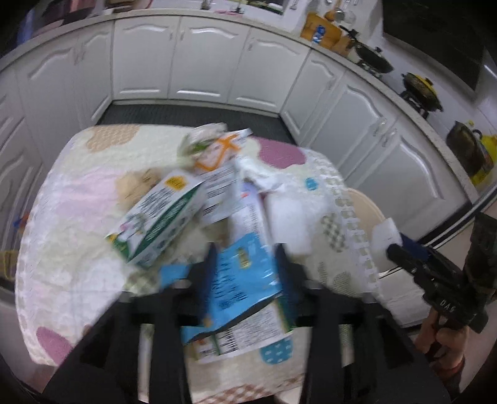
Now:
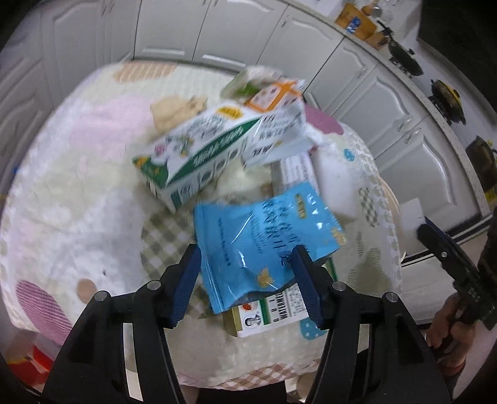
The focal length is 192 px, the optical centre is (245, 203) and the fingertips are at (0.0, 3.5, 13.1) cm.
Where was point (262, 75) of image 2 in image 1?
[203, 135]
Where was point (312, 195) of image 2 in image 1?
[255, 246]
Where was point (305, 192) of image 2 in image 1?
[248, 244]
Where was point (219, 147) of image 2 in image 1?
[168, 220]
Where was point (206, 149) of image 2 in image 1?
[157, 224]
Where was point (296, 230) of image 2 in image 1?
[238, 280]
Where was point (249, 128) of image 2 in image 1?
[192, 196]
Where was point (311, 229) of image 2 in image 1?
[252, 277]
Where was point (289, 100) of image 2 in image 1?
[230, 156]
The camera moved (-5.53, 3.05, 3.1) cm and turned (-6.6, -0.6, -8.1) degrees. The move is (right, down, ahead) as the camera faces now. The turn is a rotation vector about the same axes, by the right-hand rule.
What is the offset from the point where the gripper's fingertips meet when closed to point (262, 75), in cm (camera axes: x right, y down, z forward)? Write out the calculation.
Match in image 1: (203, 135)
Lens distortion: too large to triangulate
Estimated depth ≈ 18.7 cm
Right of the camera ≈ 2.0 cm
Down from the camera ≈ -14.9 cm
Offset = (right, down, depth) − fingertips = (2.0, -14.9, 18.7) − (0.0, 3.5, 13.1) = (2.0, -18.4, 5.6) cm
Between the fingers? no
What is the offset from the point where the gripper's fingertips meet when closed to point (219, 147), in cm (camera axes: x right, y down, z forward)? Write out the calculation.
Match in image 1: (168, 220)
Lens distortion: too large to triangulate
Estimated depth ≈ 14.9 cm
Right of the camera ≈ -2.1 cm
Down from the camera ≈ -4.5 cm
Offset = (right, down, depth) − fingertips = (-2.1, -4.5, 14.9) − (0.0, 3.5, 13.1) = (-2.1, -8.0, 1.8) cm
Between the fingers? no
